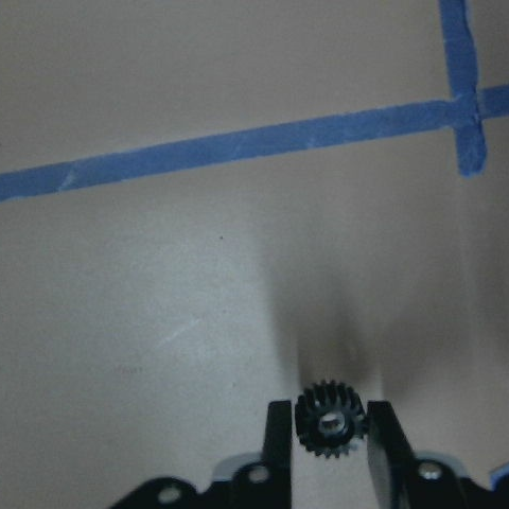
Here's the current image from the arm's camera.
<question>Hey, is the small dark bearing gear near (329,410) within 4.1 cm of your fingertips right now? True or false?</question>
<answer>true</answer>
